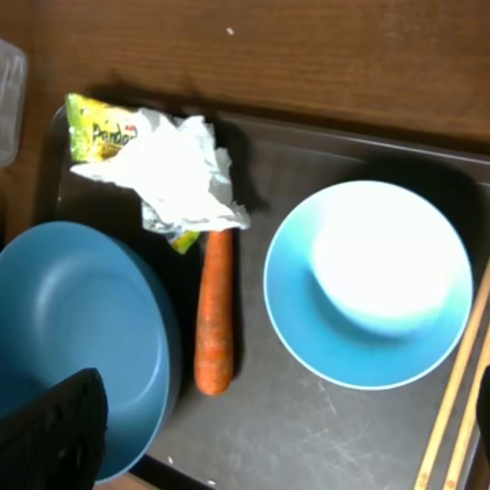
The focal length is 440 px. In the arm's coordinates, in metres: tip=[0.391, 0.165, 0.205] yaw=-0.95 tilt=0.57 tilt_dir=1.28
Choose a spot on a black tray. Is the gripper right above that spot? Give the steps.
Black tray: pixel (296, 433)
Where the gripper would land: (398, 303)
Error right in the picture ≈ -0.074 m
Error up in the picture ≈ -0.100 m
Picture right, in the arm's axes = (cos(yaw), sin(yaw)) = (cos(-0.95), sin(-0.95)) = (0.582, -0.813)
Picture up, in the arm's axes = (-sin(yaw), cos(yaw)) = (0.813, 0.582)
Move = error right × picture right + error up × picture up = -0.074 × (0.582, -0.813) + (-0.100) × (0.813, 0.582) = (-0.124, 0.002) m
Goal = tip + move = (0.391, 0.165) + (-0.124, 0.002) = (0.267, 0.167) m
Distance to move = √((-0.124)² + 0.002²) = 0.124 m
Lined up (within 0.02 m)? 0.124 ≥ 0.02, so no
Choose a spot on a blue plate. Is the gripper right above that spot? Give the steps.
Blue plate: pixel (75, 313)
Where the gripper would land: (398, 303)
Error right in the picture ≈ -0.278 m
Error up in the picture ≈ -0.025 m
Picture right, in the arm's axes = (cos(yaw), sin(yaw)) = (cos(-0.95), sin(-0.95)) = (0.582, -0.813)
Picture up, in the arm's axes = (-sin(yaw), cos(yaw)) = (0.813, 0.582)
Move = error right × picture right + error up × picture up = -0.278 × (0.582, -0.813) + (-0.025) × (0.813, 0.582) = (-0.182, 0.211) m
Goal = tip + move = (0.391, 0.165) + (-0.182, 0.211) = (0.209, 0.376) m
Distance to move = √((-0.182)² + 0.211²) = 0.279 m
Lined up (within 0.02 m)? 0.279 ≥ 0.02, so no
